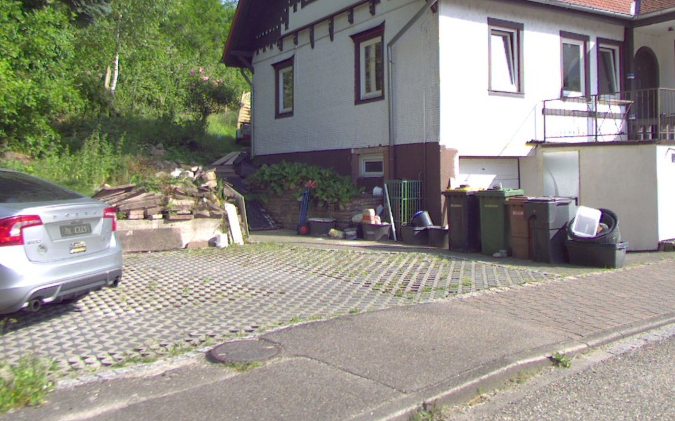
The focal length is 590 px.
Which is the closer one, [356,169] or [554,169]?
[554,169]

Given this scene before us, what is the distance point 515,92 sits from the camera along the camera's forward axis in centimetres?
1270

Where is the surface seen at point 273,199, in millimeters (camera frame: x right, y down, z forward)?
(-1535, -253, 13938)

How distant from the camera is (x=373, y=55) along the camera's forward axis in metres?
16.0

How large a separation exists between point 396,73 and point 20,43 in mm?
7776

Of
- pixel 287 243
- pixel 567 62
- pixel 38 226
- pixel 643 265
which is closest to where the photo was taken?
pixel 38 226

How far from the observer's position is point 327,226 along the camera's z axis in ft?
40.0

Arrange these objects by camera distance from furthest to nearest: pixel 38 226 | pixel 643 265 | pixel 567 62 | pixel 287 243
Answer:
pixel 567 62 > pixel 287 243 > pixel 643 265 > pixel 38 226

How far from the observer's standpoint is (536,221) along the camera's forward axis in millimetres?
9075

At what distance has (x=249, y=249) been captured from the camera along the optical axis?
33.1ft

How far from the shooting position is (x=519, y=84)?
504 inches

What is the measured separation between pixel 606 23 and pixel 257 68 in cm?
974

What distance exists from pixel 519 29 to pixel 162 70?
25.4m

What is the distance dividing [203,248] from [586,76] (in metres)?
9.69

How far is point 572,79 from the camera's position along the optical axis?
572 inches

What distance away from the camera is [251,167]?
15.7 m

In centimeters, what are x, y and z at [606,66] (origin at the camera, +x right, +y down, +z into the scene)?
(747, -390, 1691)

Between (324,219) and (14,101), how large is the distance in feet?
21.1

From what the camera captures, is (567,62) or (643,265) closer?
(643,265)

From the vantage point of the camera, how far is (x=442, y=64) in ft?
37.8

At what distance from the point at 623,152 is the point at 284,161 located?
7049 mm

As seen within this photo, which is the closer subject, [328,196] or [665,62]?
[328,196]

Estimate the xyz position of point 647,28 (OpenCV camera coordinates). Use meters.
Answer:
(7.77, -4.41, 15.22)
